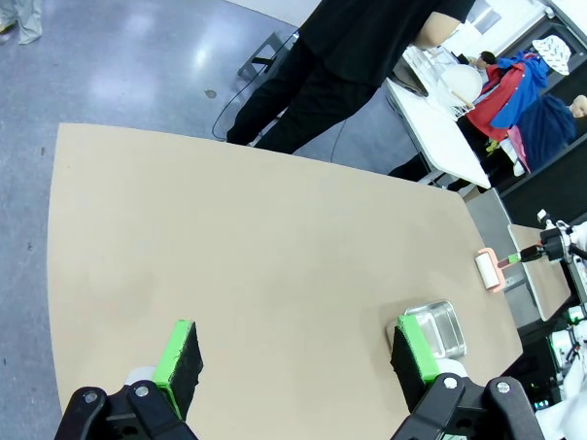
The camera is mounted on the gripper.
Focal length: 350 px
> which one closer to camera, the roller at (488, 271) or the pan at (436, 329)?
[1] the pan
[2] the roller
[1] the pan
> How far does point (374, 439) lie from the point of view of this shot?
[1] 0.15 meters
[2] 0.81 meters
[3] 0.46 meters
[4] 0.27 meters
[3] 0.46 meters
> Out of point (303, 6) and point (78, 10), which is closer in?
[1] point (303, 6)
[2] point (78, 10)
[2] point (78, 10)
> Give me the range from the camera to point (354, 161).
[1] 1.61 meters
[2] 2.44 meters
[2] 2.44 meters
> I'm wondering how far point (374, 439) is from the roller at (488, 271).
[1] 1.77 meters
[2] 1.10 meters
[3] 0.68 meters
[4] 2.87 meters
[3] 0.68 meters
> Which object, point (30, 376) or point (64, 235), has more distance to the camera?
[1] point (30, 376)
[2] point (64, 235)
[1] point (30, 376)
